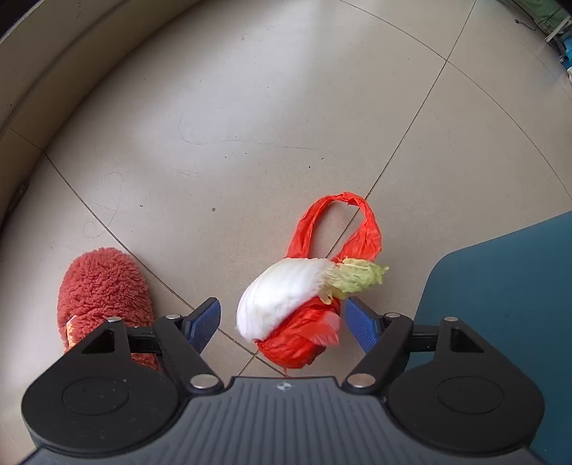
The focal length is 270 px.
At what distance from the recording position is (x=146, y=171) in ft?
0.989

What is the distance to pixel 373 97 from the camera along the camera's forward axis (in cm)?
32.8

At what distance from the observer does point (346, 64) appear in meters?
0.338

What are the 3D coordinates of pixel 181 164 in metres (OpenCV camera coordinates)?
(-0.126, -0.091, 0.303)

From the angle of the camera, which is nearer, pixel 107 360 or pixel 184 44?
pixel 107 360

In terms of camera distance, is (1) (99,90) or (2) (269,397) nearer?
(2) (269,397)

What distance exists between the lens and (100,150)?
1.004ft

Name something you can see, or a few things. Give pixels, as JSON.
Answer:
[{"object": "crumpled red plastic bag", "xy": [300, 339]}, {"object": "low curved wall", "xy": [53, 72]}, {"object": "fuzzy red slipper", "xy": [104, 293]}]

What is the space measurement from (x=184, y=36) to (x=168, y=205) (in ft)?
1.053

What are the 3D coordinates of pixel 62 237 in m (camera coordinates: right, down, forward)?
(-0.316, -0.001, 0.285)

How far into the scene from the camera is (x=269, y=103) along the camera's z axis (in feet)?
1.050

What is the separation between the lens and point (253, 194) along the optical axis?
0.984 ft

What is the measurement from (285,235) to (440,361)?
238 mm

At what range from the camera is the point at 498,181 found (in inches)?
12.52

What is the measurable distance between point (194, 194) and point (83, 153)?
212mm

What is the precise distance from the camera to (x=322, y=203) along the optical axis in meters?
0.284

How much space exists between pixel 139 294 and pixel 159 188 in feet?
0.433

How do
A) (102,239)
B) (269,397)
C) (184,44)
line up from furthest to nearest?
(184,44), (102,239), (269,397)
